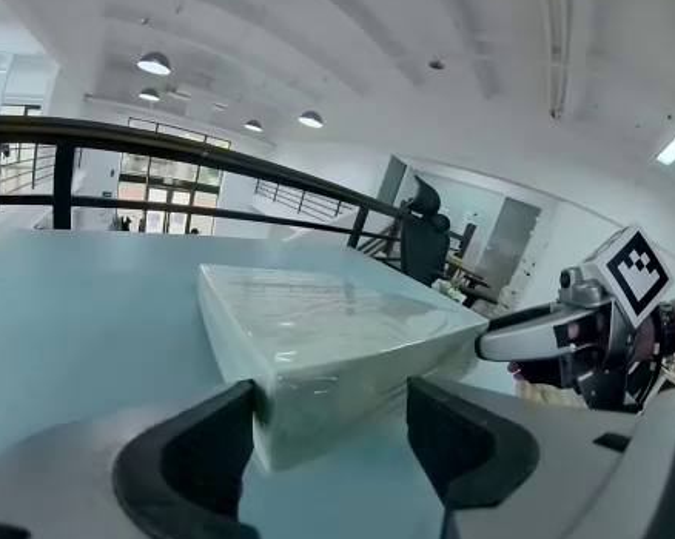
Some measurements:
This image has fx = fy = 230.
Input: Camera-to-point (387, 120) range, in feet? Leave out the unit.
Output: 15.7
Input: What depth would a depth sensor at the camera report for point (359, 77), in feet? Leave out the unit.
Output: 14.6
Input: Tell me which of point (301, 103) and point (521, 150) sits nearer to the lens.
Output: point (521, 150)
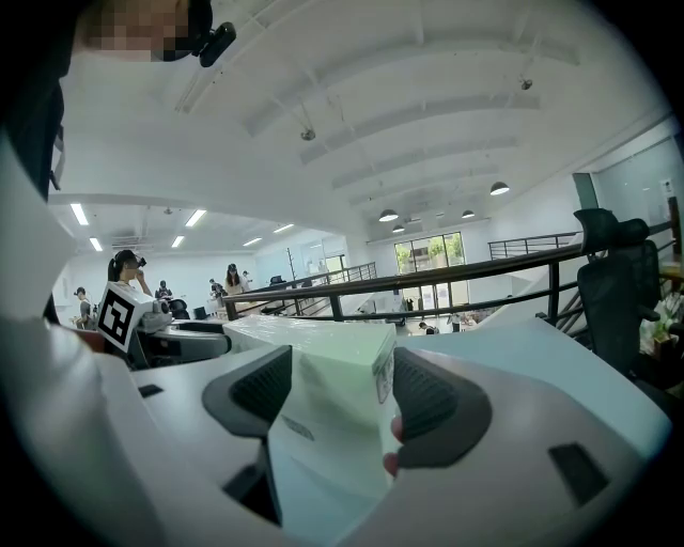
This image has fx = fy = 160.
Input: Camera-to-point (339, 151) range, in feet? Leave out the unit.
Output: 10.8
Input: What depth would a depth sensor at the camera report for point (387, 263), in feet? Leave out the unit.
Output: 24.1
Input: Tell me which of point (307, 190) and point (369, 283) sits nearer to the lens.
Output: point (369, 283)
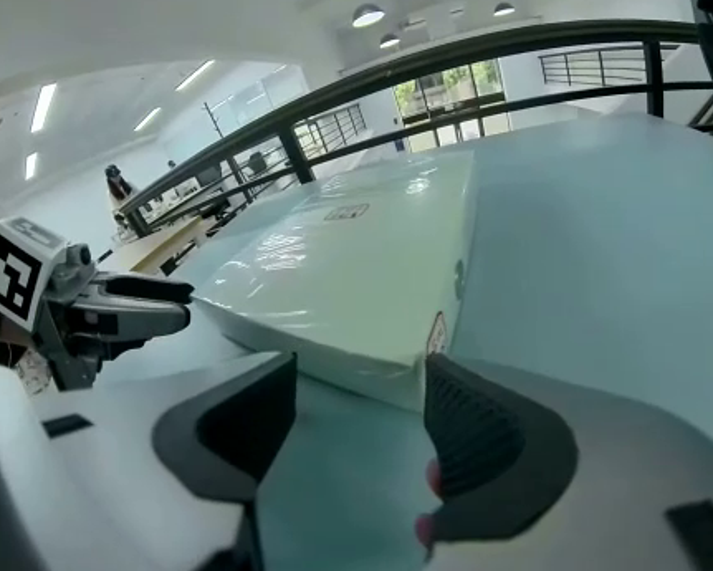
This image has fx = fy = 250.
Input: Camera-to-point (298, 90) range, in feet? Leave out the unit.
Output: 13.4
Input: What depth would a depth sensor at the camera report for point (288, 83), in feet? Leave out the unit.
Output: 13.1
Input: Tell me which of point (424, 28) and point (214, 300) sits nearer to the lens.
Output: point (214, 300)
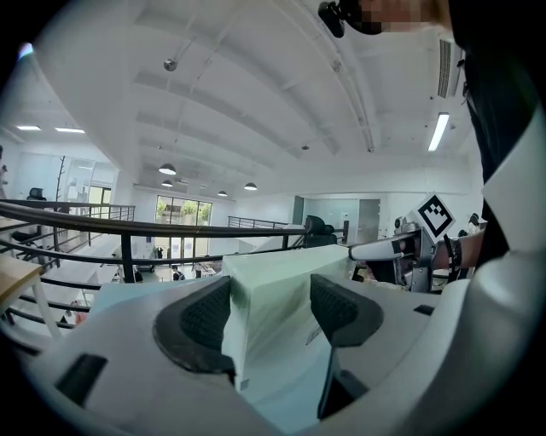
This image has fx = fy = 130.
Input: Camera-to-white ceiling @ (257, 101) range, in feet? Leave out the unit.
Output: 8.2
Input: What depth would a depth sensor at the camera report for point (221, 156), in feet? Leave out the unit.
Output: 17.1
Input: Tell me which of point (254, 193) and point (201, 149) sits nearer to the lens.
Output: point (201, 149)
